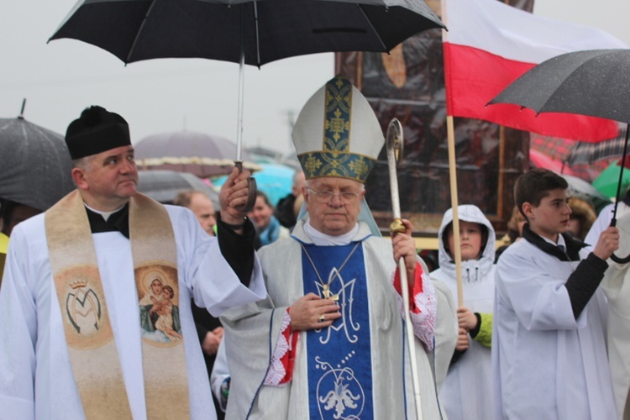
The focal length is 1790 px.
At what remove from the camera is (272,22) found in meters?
8.66

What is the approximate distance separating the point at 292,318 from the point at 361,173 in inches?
34.1

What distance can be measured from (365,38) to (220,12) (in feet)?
2.33

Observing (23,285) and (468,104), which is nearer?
(23,285)

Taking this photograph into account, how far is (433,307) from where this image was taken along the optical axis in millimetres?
8087

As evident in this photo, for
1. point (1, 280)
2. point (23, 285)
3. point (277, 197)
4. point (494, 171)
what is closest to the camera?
point (23, 285)

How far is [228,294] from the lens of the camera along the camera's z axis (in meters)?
7.58

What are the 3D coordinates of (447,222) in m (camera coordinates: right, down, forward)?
(0.81, 0.07, 11.04)

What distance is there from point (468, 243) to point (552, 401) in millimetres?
1600

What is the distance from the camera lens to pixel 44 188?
375 inches

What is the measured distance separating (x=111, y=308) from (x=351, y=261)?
1.46 meters

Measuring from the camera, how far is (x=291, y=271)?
28.6 ft

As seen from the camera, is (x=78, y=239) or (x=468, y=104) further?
(x=468, y=104)

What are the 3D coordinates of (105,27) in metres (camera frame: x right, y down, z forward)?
(-0.97, -0.85, 8.34)

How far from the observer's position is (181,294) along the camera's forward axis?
313 inches

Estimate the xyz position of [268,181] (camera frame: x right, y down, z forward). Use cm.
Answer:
(-68, -42, 2609)

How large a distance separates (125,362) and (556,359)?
9.74 feet

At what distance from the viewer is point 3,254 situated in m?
9.11

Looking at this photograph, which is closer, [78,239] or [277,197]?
[78,239]

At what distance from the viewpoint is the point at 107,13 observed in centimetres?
826

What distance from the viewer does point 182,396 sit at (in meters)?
7.72

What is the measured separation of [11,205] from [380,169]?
4.24 meters

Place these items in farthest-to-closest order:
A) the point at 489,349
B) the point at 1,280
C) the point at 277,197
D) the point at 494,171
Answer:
the point at 277,197 → the point at 494,171 → the point at 489,349 → the point at 1,280
